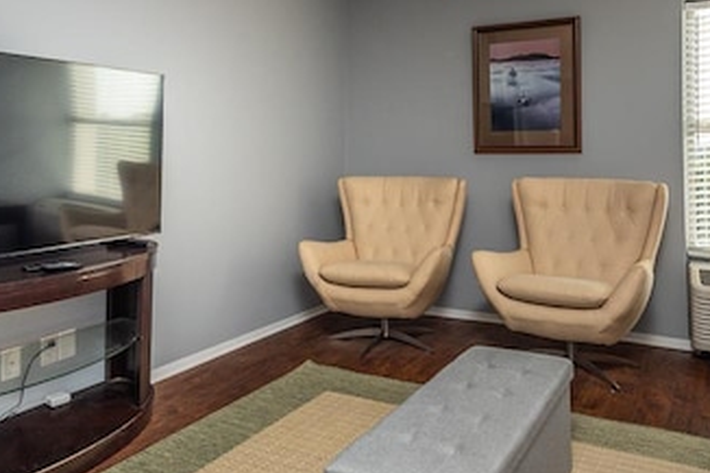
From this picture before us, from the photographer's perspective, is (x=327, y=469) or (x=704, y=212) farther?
(x=704, y=212)

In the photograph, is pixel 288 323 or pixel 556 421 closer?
pixel 556 421

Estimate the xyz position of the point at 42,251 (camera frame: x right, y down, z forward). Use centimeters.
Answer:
(-128, 5, 261)

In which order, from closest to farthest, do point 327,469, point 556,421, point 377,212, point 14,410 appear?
point 327,469 → point 556,421 → point 14,410 → point 377,212

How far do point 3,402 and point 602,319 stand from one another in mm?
2749

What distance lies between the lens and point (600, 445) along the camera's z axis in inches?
100

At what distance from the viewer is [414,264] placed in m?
3.95

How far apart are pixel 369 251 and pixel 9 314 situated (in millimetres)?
2246

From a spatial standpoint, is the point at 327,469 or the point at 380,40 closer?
the point at 327,469

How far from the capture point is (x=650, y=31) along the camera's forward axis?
3.75 metres

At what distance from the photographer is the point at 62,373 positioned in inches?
110

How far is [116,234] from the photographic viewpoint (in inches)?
112

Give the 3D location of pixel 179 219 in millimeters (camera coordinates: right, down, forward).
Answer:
(-964, -108, 3464)

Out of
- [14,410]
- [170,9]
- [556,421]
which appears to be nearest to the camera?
[556,421]

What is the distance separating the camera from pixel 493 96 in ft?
14.1

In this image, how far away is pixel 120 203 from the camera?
286 centimetres

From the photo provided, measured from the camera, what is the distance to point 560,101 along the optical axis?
13.3 ft

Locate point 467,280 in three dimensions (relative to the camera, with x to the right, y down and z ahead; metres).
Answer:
(0.82, 0.30, 4.52)

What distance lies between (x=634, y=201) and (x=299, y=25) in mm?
2529

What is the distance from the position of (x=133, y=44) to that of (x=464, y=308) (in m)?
2.82

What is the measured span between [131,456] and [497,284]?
2.01 meters

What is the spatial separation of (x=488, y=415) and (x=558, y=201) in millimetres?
2303

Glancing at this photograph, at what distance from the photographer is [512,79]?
4.20 metres
